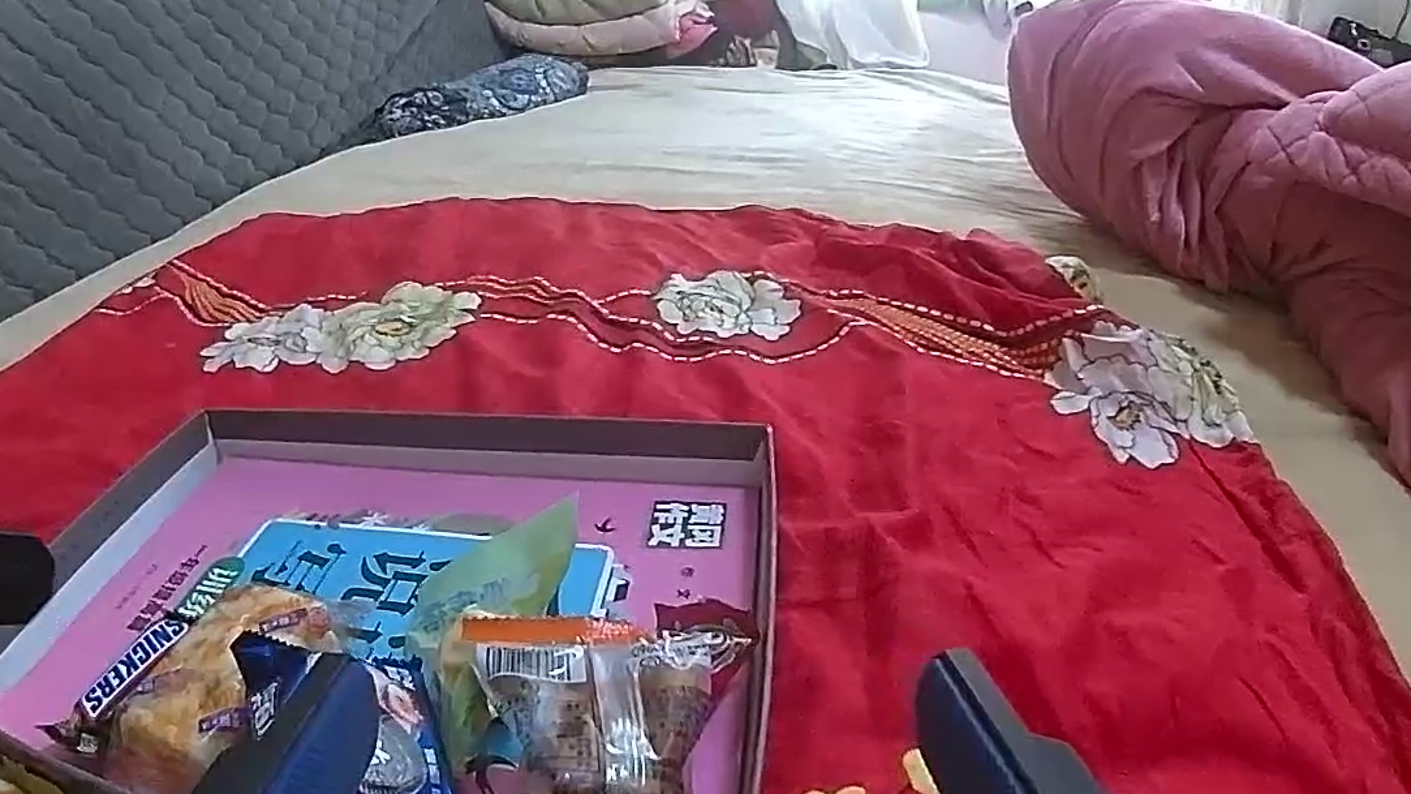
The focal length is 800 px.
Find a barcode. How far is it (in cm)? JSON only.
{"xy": [563, 664], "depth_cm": 20.2}
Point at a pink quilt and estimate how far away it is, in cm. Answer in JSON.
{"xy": [1156, 99], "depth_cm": 52.7}
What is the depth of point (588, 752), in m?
0.177
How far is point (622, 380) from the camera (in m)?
0.436
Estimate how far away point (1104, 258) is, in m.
0.624
